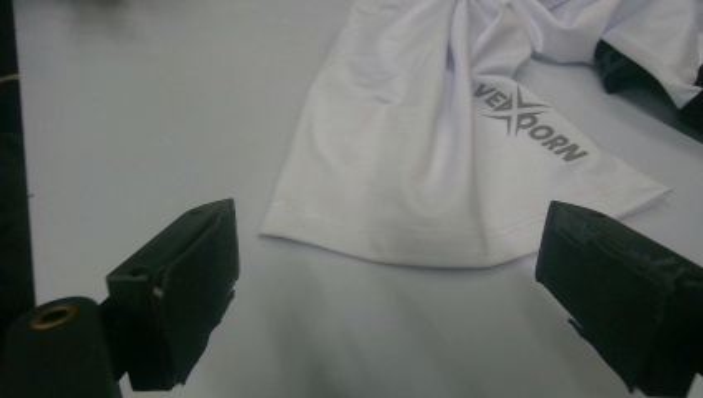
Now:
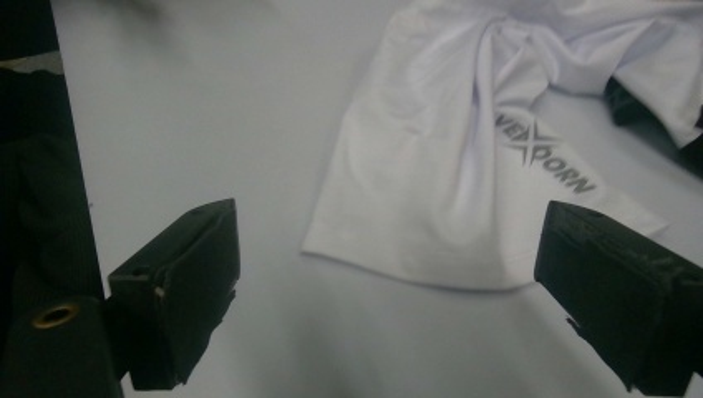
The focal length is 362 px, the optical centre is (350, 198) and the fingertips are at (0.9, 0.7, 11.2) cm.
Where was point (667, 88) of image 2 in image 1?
[660, 45]
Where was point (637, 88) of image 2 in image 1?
[628, 48]
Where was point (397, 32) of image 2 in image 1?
[366, 3]
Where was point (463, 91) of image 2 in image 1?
[435, 56]
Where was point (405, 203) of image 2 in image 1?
[374, 177]
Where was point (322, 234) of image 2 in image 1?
[283, 215]
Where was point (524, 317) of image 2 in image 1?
[510, 297]
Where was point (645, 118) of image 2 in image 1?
[639, 82]
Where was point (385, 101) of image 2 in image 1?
[352, 72]
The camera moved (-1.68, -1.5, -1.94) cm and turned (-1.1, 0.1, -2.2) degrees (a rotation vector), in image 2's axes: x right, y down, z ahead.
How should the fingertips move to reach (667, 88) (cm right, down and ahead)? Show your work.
Same point in image 1: (660, 45)
Lens distortion: small
Without the rotation = (660, 45) rotated by (1.1, -0.1, 2.2) degrees = (667, 49)
Shift in y = 49 - 88 = -39 px
Pixels from centre = 49 - 198 = -149 px
Depth = (focal length · move down - pixels from centre · move ahead) / shift = (362 · (-1.5) - (-149) · (-1.94)) / (-39) = (-543 - 289.06) / (-39) = -832.06 / (-39) = 21.3 cm
Right of the camera ≈ 18.8 cm
Down from the camera ≈ -6.5 cm
From the fingertips = (right, down, depth) - fingertips = (18.8, -6.5, 21.3) - (0.9, 0.7, 11.2) = (17.9, -7.2, 10.1) cm
If I closed now, would that point be between the fingertips? no
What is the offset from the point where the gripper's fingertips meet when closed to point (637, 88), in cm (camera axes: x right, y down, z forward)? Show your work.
Same point in image 1: (628, 48)
Lens distortion: small
Without the rotation = (628, 48) rotated by (1.1, -0.1, 2.2) degrees = (635, 51)
Shift in y = 51 - 88 = -37 px
Pixels from centre = 51 - 198 = -147 px
Depth = (focal length · move down - pixels from centre · move ahead) / shift = (362 · (-1.5) - (-147) · (-1.94)) / (-37) = (-543 - 285.18) / (-37) = -828.18 / (-37) = 22.4 cm
Right of the camera ≈ 18.0 cm
Down from the camera ≈ -6.9 cm
From the fingertips = (right, down, depth) - fingertips = (18.0, -6.9, 22.4) - (0.9, 0.7, 11.2) = (17.1, -7.6, 11.2) cm
If I closed now, would that point be between the fingertips? no
